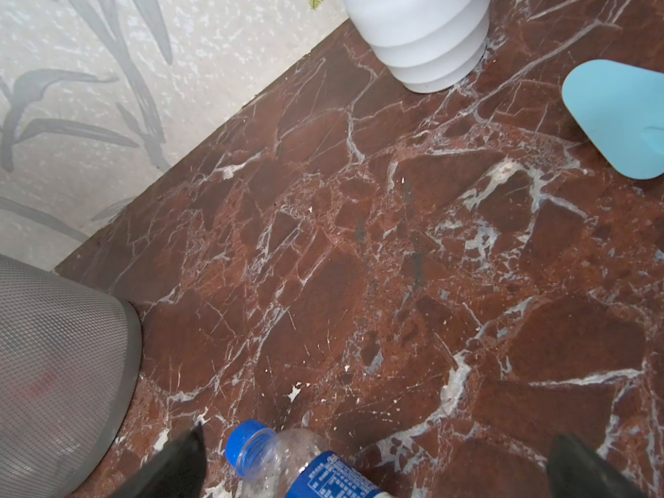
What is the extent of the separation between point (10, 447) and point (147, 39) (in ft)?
1.402

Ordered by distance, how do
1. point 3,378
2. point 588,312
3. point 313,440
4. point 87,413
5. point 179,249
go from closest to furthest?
point 588,312
point 313,440
point 3,378
point 87,413
point 179,249

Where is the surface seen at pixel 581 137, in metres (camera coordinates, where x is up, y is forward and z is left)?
(0.077, 0.236, -0.184)

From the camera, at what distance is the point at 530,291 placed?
0.715 ft

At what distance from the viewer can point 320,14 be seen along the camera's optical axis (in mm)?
477

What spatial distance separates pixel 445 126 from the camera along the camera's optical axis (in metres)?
0.309

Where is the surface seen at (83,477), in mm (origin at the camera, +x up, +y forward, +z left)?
(-217, 385, 248)

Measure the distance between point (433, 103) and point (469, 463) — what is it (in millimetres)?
282

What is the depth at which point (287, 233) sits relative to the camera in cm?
36.9

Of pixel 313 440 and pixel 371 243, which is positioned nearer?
pixel 313 440

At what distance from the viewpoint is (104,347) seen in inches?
15.48

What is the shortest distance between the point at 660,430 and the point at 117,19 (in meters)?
0.610

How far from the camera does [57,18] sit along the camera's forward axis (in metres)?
0.434

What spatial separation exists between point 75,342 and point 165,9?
367mm

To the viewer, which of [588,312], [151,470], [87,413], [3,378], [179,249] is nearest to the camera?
[151,470]

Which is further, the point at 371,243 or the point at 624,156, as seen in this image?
the point at 371,243

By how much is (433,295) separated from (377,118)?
195 millimetres

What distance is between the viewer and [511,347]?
0.212 m

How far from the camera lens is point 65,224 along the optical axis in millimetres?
634

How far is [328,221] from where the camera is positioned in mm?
344

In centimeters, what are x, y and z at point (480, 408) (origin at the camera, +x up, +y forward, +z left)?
(-9.4, 21.0, -9.5)

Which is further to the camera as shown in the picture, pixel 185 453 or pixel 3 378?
pixel 3 378

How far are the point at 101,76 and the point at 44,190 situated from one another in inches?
8.20
